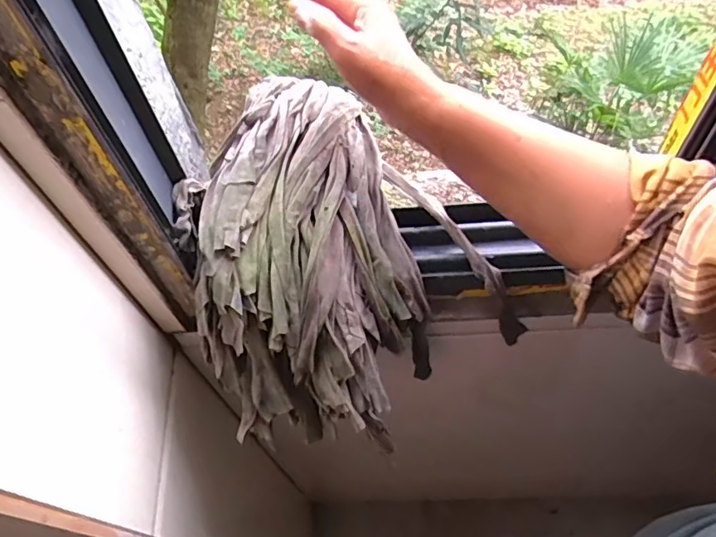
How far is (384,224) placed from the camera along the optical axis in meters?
0.45

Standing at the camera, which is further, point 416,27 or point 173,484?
point 416,27

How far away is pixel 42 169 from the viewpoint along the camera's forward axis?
1.059 feet

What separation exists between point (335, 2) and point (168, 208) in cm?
21.3

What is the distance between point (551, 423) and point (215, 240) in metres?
0.97

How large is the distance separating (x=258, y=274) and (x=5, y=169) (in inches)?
7.04

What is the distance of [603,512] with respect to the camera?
1114 millimetres

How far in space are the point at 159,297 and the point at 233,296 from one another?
8.5 centimetres

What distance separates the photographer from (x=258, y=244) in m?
0.42

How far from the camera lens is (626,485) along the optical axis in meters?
1.11

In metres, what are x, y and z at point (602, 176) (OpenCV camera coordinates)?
(0.161, -0.060, 0.345)

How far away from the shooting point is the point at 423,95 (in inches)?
14.59

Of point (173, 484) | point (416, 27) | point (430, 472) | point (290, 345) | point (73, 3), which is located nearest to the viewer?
point (73, 3)

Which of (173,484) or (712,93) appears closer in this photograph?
(712,93)

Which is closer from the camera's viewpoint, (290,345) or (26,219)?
(26,219)

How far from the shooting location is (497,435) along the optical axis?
1.16 m

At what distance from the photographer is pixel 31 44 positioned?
10.51 inches

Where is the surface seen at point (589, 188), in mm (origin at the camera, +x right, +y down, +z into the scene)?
(153, -53, 347)

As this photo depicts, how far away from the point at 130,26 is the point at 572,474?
1158 millimetres

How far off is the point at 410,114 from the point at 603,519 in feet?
3.56

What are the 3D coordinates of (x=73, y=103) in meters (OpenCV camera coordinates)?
(-0.162, -0.094, 0.298)

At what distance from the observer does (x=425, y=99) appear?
1.216ft

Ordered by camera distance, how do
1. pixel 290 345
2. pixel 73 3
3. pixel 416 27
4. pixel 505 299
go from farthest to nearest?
pixel 416 27, pixel 505 299, pixel 290 345, pixel 73 3
